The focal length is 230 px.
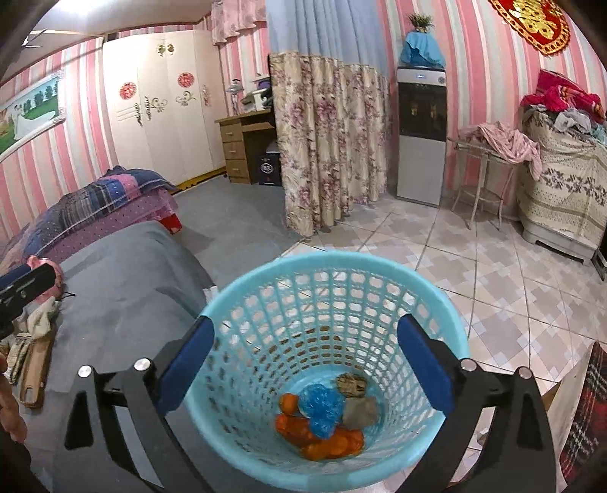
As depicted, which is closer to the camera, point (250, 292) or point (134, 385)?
point (134, 385)

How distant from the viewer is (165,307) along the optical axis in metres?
0.244

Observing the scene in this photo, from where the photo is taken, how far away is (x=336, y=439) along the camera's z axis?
0.258m

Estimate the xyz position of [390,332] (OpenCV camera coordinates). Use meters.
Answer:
(0.113, 0.110, 0.280)

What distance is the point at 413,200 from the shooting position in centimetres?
160.9

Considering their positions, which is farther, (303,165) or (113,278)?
(303,165)

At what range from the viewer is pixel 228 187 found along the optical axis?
7.748 feet

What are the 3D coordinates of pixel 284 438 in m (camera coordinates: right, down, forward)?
(-0.031, 0.296, 0.274)

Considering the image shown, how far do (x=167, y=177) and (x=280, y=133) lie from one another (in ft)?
6.709

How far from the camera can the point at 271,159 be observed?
2080mm

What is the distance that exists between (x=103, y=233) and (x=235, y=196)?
1.304 m

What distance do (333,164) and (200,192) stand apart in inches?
70.27

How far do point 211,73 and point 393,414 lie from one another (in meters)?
3.493

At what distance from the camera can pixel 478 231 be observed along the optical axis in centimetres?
119.9

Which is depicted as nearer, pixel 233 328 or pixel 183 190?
pixel 233 328

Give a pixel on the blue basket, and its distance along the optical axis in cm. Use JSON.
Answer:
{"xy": [243, 288], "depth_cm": 25.4}

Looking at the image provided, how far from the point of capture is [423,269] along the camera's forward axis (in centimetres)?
98.5

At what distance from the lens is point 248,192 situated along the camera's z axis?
211.8cm
